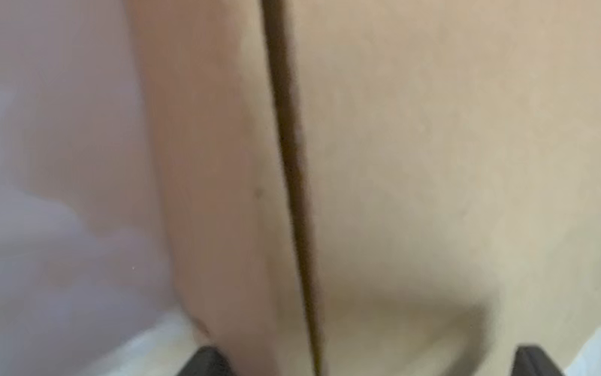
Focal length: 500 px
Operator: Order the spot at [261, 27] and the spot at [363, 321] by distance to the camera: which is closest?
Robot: spot at [261, 27]
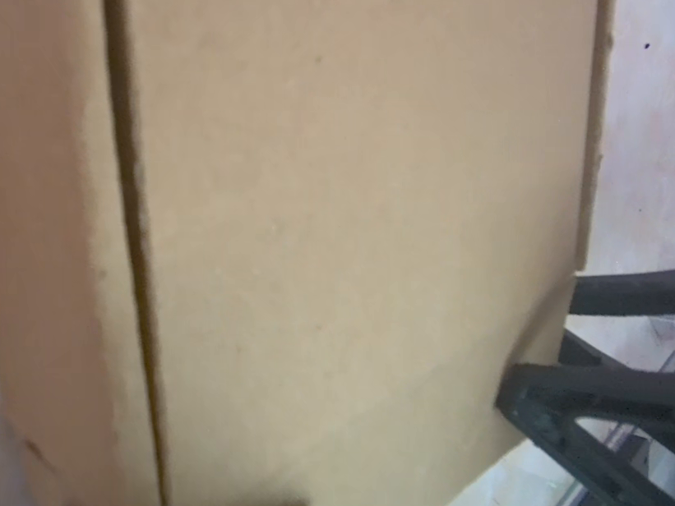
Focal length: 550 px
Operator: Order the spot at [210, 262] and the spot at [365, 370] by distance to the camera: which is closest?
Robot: spot at [210, 262]
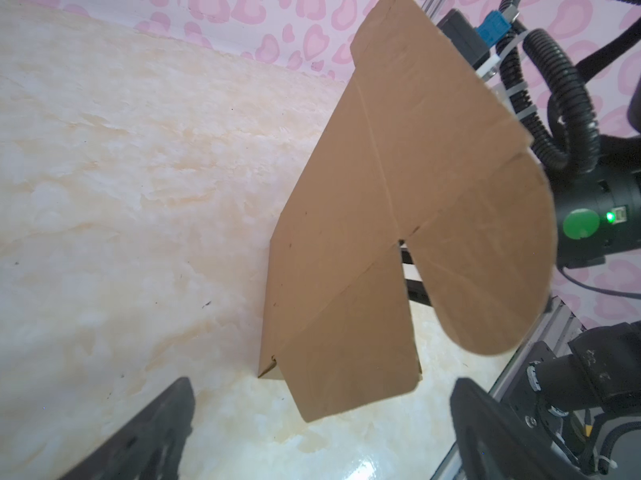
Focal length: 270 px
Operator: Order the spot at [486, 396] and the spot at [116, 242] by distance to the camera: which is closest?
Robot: spot at [486, 396]
